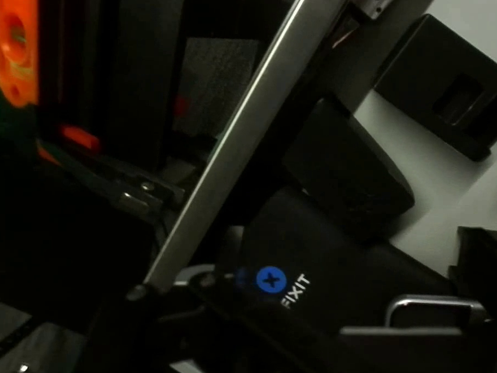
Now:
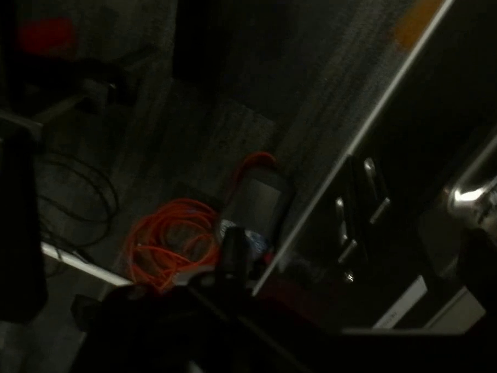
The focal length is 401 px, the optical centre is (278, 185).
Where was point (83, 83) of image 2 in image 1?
[201, 154]
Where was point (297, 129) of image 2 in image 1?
hidden
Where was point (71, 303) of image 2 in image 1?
hidden
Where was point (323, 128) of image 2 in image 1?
hidden
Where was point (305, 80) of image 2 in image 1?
hidden
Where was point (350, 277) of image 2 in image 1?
hidden
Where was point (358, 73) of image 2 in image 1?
hidden
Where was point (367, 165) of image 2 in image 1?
hidden
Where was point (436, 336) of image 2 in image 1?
on the gripper
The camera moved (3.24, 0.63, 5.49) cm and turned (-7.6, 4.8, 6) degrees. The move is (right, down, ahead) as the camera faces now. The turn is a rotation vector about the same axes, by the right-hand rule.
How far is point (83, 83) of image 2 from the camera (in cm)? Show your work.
Same point in image 1: (201, 154)
Lens distortion: small
Without the rotation = (201, 154) rotated by (7.6, -4.8, -6) degrees = (158, 109)
Parallax in x = 158 - 83 = 75 px
Pixels from centre = 158 - 278 = -120 px
Depth = (focal length * move right - pixels from centre * move ahead) / parallax = (401 * 3.24 - (-120) * 5.49) / 75 = (1299.24 - (-658.8)) / 75 = 1958.04 / 75 = 26.1 cm
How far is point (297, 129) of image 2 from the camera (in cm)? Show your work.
Same point in image 1: hidden, so can't triangulate
Depth by eye: about 110.7 cm
